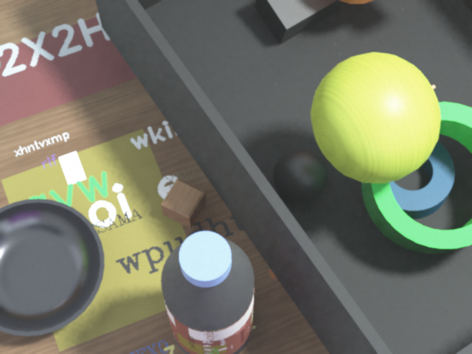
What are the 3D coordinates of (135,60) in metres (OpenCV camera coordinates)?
(-0.075, -0.088, 0.792)

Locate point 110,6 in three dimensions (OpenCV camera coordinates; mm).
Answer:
(-90, -124, 764)

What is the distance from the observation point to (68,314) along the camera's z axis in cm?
73.7

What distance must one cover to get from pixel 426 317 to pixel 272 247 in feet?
0.409

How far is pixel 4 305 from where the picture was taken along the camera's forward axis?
74.8 cm

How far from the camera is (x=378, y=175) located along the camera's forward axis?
0.661 m

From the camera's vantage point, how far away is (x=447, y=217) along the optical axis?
0.775 metres

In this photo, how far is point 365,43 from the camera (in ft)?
2.725

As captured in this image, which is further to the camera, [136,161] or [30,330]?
[136,161]

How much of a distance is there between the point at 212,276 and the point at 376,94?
0.151 metres

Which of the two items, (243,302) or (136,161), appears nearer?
(243,302)

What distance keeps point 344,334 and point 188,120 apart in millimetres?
187

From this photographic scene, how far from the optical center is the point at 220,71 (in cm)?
82.2

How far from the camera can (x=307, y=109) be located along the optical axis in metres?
0.809

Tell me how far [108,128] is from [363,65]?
0.775 feet

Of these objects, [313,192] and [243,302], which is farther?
[313,192]

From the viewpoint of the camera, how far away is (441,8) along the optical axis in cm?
84.3
